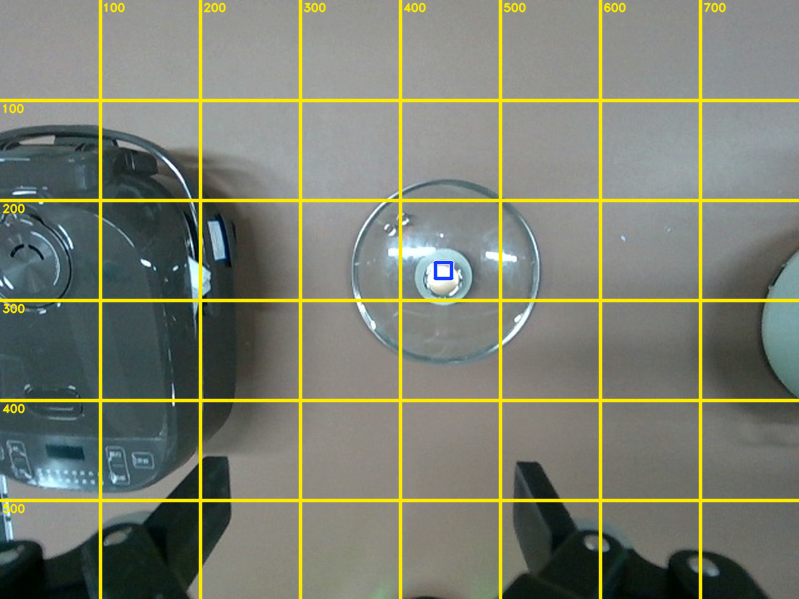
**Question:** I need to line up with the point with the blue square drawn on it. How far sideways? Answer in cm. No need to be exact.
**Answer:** 6 right

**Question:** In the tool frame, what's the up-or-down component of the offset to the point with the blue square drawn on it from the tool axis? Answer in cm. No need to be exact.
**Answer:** 7 up

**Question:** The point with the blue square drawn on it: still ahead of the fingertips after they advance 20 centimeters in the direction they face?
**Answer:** Yes

